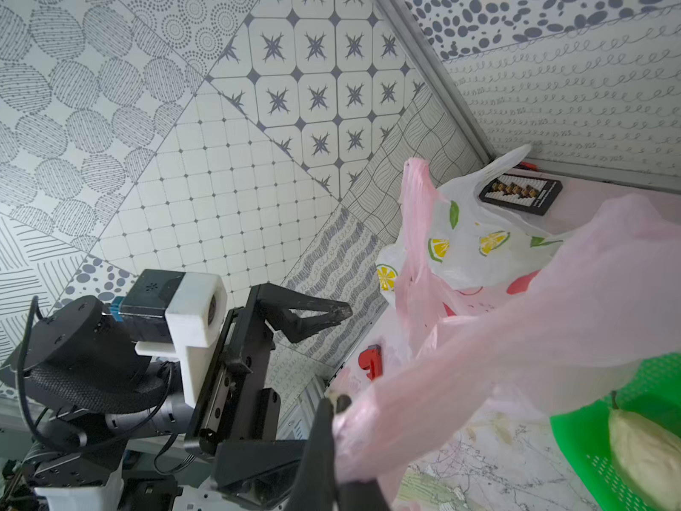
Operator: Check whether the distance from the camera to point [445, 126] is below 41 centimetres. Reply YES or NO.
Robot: NO
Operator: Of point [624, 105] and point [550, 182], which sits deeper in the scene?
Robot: Point [550, 182]
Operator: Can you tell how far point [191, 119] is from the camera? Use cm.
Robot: About 48.0 centimetres
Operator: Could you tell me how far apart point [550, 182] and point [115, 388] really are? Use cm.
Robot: About 71.9 centimetres
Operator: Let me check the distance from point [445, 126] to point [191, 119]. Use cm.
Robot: About 56.0 centimetres
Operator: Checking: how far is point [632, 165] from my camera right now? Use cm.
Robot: About 50.7 centimetres
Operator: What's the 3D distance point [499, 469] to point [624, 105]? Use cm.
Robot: About 53.5 centimetres
